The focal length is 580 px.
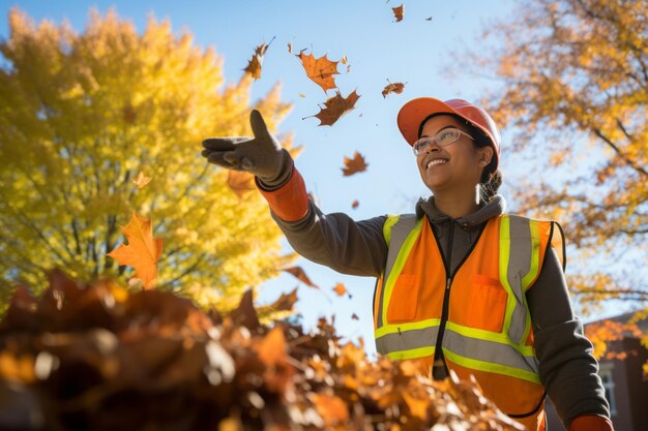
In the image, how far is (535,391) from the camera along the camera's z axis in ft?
6.88

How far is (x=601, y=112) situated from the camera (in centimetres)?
902

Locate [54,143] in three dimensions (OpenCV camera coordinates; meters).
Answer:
(-4.31, -1.16, 9.25)

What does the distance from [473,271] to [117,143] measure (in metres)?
8.57

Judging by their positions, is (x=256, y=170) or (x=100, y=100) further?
(x=100, y=100)

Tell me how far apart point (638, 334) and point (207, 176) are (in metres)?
9.64

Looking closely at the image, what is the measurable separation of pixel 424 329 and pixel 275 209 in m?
0.72

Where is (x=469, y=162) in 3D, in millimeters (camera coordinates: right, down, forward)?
(651, -236, 2592)

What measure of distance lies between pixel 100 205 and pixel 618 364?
1444 centimetres

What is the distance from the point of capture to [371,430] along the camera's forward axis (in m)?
0.73

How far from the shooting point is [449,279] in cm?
223

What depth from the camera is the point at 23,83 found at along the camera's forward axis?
9484mm

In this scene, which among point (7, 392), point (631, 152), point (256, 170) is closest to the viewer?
point (7, 392)

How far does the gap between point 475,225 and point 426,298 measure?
0.40 metres

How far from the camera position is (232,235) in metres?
9.45

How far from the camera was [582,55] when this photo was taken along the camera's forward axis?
938 cm

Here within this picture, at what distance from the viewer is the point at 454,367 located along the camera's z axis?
6.81 ft

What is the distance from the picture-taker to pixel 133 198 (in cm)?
916

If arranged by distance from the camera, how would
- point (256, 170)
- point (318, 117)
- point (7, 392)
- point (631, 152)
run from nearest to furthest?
1. point (7, 392)
2. point (256, 170)
3. point (318, 117)
4. point (631, 152)

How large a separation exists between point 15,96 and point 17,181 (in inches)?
55.0

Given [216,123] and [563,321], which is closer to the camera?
[563,321]

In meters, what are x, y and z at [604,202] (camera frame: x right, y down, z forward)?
(4.47, -0.21, 9.23)
